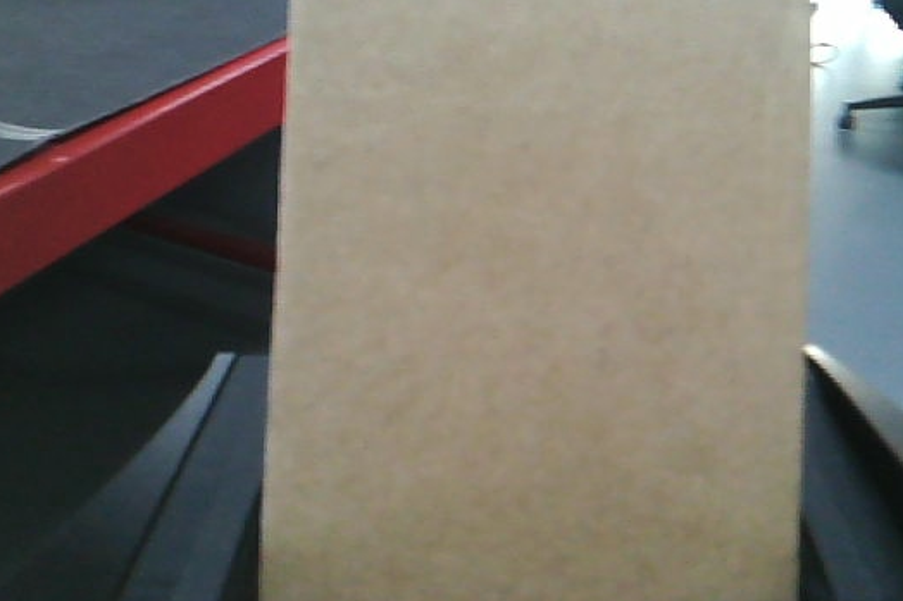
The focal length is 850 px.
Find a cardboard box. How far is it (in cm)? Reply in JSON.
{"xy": [541, 186], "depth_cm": 8.0}
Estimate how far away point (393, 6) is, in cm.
8.1
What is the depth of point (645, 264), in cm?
7.9
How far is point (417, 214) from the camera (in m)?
0.08
